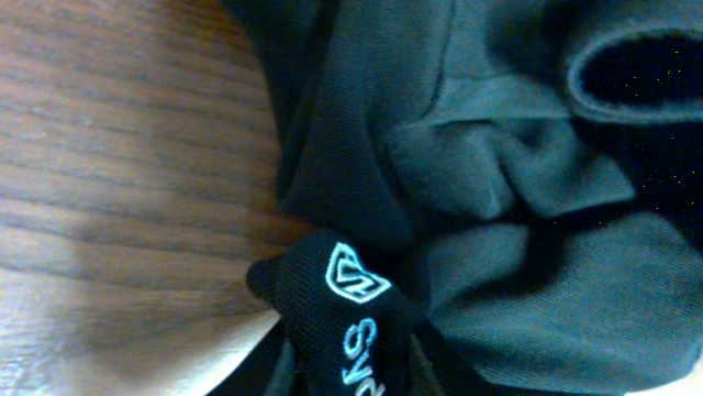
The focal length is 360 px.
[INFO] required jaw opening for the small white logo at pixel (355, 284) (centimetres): 1.2
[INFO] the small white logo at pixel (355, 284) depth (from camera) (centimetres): 7.9
